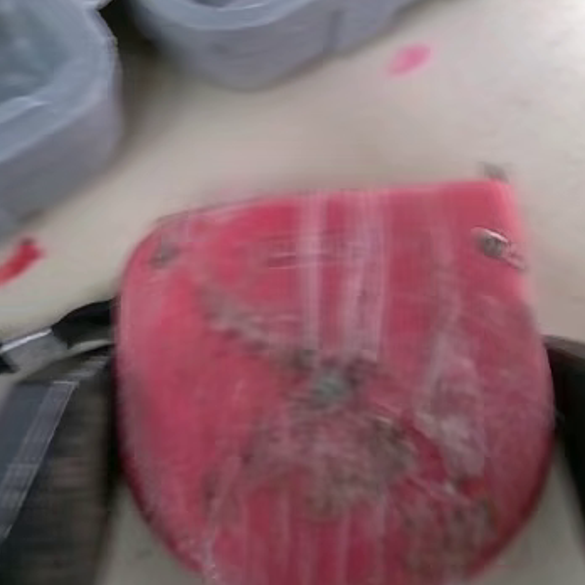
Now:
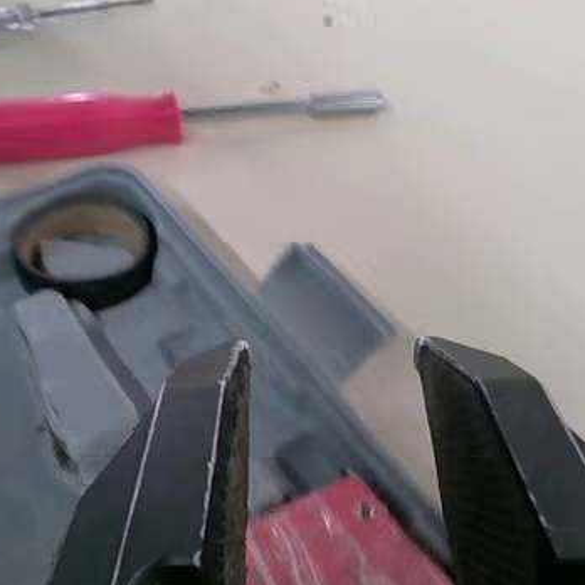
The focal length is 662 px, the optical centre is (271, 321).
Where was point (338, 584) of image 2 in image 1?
moved
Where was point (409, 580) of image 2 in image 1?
moved
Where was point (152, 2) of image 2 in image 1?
out of view
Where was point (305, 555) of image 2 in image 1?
moved
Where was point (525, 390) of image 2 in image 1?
on the gripper
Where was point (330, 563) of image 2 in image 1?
moved
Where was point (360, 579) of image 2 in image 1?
moved
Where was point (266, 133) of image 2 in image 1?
out of view
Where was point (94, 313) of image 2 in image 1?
out of view
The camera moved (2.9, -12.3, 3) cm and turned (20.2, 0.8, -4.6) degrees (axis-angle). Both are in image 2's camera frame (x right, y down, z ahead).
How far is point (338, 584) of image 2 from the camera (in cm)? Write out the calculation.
Match in image 1: it moved, so can't triangulate
Estimated depth ≈ 13.4 cm
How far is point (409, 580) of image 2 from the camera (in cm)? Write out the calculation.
Match in image 1: it moved, so can't triangulate
Estimated depth ≈ 13.5 cm
